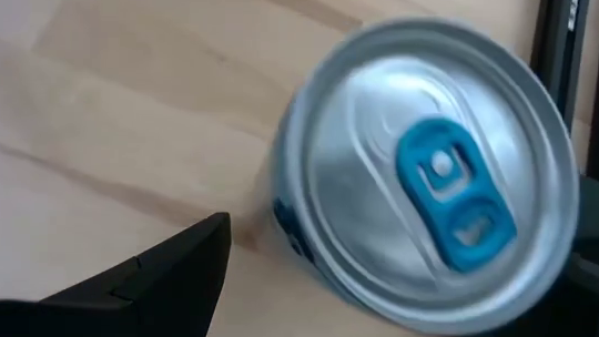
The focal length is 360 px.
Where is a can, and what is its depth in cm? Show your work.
Position in the image: (426, 173)
Opposite edges: (362, 307), (499, 46)
Size in the image = √((499 - 362)² + (307 - 46)²) = 295 px
Physical size ≈ 5.2 cm
Distance = focal length × physical size / size in the image = 360 × 5.2 / 295 = 6.3 cm
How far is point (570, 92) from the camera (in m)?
0.224
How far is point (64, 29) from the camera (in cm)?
18.1
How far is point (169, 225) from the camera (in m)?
0.173
